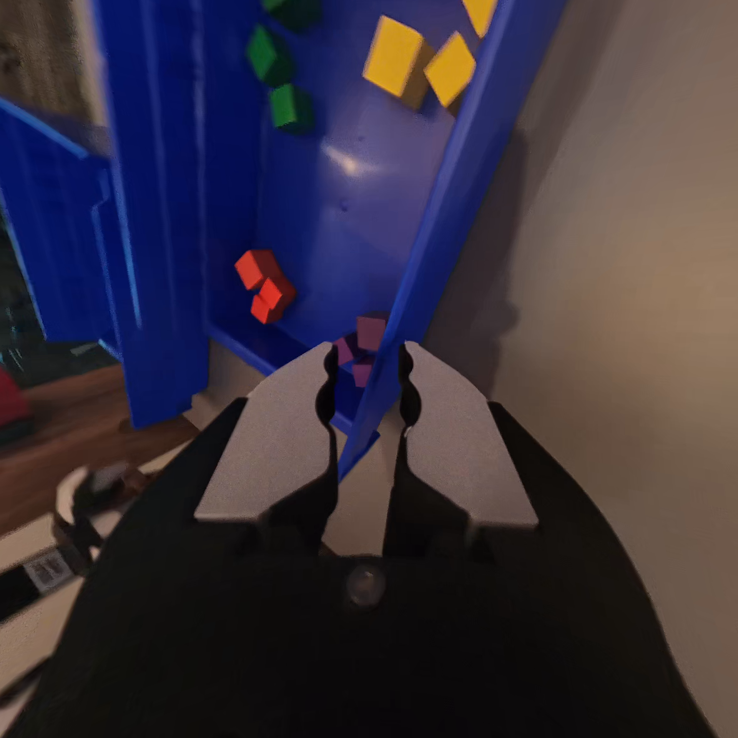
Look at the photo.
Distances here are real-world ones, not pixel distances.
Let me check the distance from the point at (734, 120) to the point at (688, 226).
4.0 centimetres
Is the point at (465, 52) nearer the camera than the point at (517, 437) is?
No
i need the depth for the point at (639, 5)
13.0 centimetres
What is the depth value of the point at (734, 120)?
12.7 centimetres
